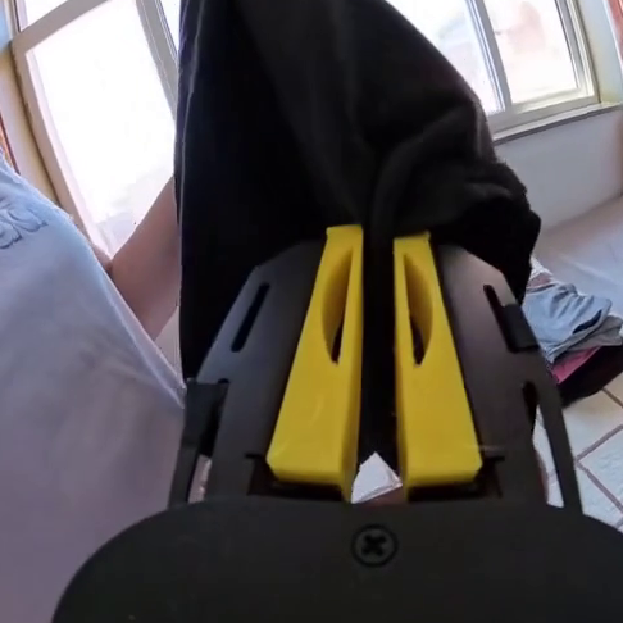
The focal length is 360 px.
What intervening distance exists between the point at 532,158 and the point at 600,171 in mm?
485

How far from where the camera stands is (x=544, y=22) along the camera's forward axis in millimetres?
1356

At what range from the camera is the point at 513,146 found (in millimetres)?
1369

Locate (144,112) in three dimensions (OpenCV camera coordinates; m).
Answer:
(-0.819, -0.886, 1.453)

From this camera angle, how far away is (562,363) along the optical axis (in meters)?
0.654

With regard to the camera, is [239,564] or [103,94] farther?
[103,94]

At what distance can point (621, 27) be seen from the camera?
1006 mm

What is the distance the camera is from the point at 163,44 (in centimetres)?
131.6

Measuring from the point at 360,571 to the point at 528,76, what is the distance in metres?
2.300

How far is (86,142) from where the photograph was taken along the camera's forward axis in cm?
147.9

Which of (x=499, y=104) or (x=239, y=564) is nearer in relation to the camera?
(x=239, y=564)

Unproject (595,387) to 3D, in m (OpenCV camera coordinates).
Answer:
(0.638, 0.194, 0.651)

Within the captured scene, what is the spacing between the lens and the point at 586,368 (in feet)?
2.229

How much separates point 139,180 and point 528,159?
1.865 m

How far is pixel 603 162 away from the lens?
1.388 meters

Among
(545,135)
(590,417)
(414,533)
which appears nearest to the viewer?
(414,533)

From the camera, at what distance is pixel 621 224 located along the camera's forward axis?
123.2cm

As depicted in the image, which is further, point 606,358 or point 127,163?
point 127,163

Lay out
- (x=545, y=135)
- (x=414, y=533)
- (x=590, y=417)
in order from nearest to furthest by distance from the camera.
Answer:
1. (x=414, y=533)
2. (x=590, y=417)
3. (x=545, y=135)

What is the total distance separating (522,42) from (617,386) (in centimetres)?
192.4

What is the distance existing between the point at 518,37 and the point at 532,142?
0.734 m

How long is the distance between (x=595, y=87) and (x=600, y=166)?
590 millimetres

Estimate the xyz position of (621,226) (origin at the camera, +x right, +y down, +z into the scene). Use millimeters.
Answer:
(1416, -374, 1225)
